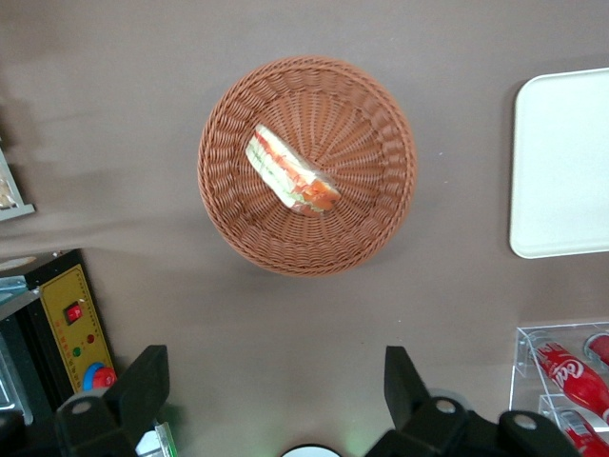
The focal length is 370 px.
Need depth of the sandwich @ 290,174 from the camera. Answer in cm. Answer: 43.3 cm.
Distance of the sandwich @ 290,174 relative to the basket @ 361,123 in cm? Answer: 14.8 cm.
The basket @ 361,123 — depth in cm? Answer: 51.1 cm.
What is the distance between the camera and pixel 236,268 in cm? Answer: 58.7 cm.
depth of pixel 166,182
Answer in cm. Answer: 55.2 cm.
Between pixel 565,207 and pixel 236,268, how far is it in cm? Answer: 50.8 cm.
